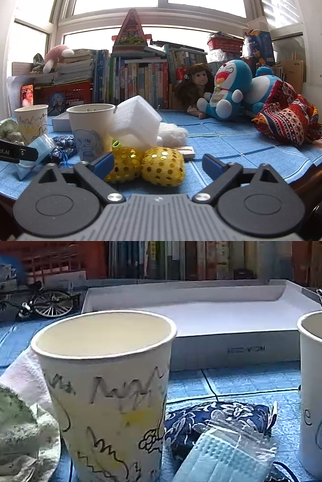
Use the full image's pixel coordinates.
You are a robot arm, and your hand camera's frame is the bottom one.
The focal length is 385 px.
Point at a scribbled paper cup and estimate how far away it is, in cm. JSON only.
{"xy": [108, 403], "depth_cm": 18.2}
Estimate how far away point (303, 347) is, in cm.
20.5
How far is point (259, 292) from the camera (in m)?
0.569
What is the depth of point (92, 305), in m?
0.523
